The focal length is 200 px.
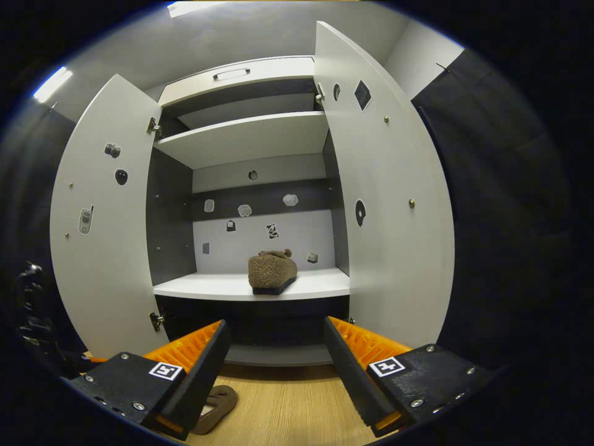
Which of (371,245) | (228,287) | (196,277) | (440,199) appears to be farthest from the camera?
(196,277)

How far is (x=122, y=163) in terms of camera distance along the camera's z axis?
11.38 inches

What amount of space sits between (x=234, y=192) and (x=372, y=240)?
21.18 inches

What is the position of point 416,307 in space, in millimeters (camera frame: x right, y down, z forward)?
(113, 86, 143)

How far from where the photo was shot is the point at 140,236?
0.359m

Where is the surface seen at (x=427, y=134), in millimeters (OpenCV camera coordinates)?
(104, -76, 113)

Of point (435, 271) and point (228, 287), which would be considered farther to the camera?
point (228, 287)

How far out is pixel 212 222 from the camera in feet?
2.136

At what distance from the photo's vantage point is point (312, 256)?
64.8 cm

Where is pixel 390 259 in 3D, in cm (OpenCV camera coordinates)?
(10.7, 4.5, 20.2)

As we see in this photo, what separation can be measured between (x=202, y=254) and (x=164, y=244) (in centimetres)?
18.6

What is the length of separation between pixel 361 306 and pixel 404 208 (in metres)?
0.208

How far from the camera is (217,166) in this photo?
26.23 inches

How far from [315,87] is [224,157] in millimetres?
399

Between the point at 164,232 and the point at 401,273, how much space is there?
1.860ft

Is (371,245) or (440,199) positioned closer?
(440,199)

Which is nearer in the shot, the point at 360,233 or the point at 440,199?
the point at 440,199

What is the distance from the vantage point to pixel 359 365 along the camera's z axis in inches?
2.93

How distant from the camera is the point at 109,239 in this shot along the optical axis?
255 mm

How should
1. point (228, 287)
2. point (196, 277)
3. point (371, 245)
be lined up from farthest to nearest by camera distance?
point (196, 277)
point (228, 287)
point (371, 245)

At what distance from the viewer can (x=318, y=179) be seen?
2.193 ft

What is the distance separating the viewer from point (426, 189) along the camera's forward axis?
0.435 ft

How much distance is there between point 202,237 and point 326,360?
59.5 centimetres
